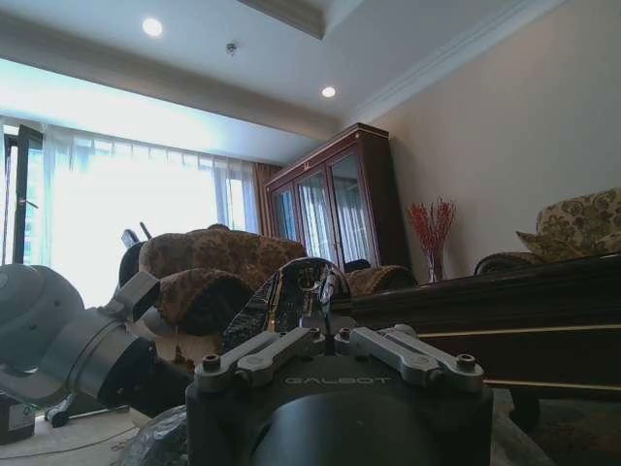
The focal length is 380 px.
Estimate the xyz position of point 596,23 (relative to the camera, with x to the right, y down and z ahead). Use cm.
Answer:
(182.8, -133.6, 237.7)

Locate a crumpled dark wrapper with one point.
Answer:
(285, 295)

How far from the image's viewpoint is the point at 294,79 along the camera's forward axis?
338.8 centimetres

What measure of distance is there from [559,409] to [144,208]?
3615 millimetres

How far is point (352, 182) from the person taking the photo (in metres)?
3.476

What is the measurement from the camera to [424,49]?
319.9 cm

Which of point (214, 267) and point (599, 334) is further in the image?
point (214, 267)

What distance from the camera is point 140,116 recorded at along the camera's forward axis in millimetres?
3304

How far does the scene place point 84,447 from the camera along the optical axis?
5.644ft

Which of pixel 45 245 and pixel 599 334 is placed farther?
pixel 45 245

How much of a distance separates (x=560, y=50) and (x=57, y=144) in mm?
4075

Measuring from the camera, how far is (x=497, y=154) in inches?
111.31

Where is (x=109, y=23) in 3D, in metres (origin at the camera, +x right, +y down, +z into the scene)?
(-1.337, -1.440, 2.552)

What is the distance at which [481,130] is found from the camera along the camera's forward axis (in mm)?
2932

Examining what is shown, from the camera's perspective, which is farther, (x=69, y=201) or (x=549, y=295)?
(x=69, y=201)

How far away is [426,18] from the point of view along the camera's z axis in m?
2.844

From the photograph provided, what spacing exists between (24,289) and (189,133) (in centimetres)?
364.0

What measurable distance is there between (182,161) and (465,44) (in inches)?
115.76
